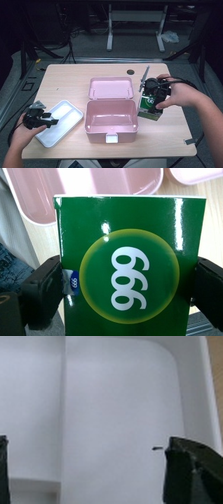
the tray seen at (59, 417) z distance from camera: 19 cm
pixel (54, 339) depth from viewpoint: 21 cm
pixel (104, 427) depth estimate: 19 cm
